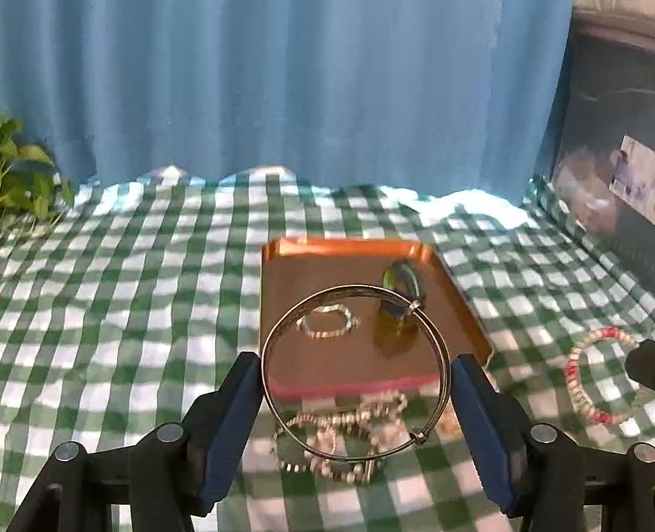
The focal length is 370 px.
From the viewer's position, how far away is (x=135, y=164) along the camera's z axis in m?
0.633

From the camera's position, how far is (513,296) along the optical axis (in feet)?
1.614

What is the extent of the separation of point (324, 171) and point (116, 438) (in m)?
0.528

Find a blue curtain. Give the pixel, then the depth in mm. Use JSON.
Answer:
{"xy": [257, 20], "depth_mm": 519}

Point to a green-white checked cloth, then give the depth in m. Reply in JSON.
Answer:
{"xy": [111, 305], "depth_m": 0.416}

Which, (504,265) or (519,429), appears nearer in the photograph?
(519,429)

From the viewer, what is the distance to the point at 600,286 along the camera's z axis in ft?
1.684

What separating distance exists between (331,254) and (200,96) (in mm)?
353

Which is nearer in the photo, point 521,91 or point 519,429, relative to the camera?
point 519,429

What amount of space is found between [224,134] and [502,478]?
0.651 m

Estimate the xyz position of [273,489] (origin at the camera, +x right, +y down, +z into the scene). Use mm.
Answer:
(-48, 184, 268)

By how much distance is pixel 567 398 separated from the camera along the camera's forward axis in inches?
13.33

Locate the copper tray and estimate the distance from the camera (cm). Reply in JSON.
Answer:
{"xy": [294, 263], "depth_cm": 52.0}

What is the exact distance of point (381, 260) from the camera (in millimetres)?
545

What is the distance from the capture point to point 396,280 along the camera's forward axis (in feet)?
1.405

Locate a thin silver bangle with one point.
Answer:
[288,323]

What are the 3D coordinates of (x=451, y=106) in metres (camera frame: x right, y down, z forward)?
(0.211, -0.276, 0.580)

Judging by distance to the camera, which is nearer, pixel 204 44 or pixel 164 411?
pixel 164 411

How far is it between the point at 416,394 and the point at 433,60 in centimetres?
50.8

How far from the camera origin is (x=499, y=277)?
0.522 metres

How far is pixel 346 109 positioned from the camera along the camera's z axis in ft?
1.907
